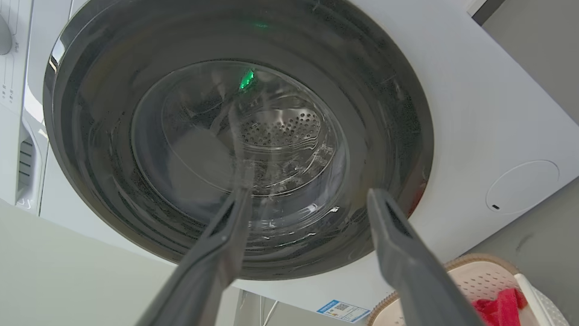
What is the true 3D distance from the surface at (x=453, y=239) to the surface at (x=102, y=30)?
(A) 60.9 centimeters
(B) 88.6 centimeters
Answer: (A)
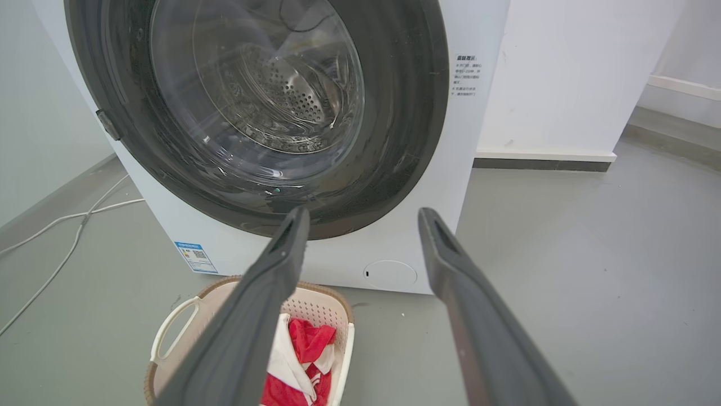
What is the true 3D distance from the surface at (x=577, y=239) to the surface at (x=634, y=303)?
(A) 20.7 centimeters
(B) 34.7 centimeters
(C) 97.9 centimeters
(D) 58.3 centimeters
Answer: (A)
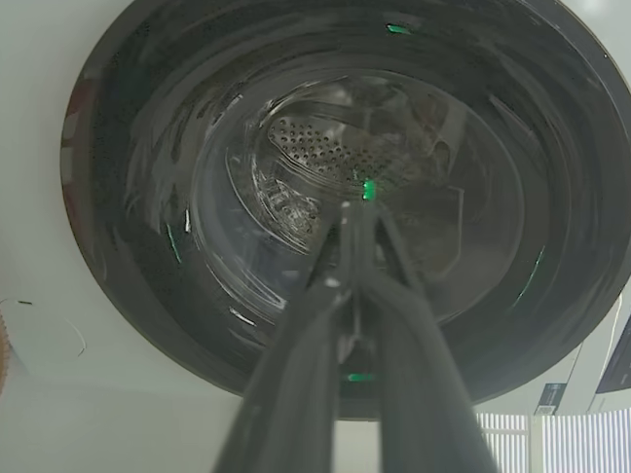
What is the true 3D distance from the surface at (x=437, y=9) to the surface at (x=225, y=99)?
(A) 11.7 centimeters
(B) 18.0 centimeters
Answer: (B)
